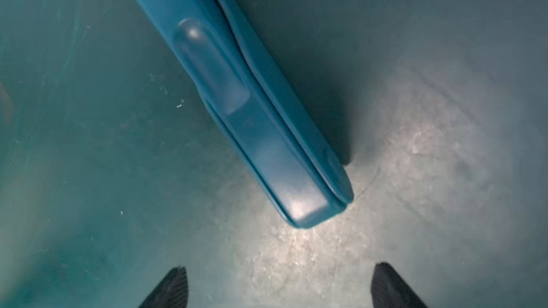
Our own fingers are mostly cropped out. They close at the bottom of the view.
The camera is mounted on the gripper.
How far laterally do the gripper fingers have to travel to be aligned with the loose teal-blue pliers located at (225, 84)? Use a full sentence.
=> Centering the tool tip on the loose teal-blue pliers located at (225, 84) calls for a sideways translation of 0.020 metres left.
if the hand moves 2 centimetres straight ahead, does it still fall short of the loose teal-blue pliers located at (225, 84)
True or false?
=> true
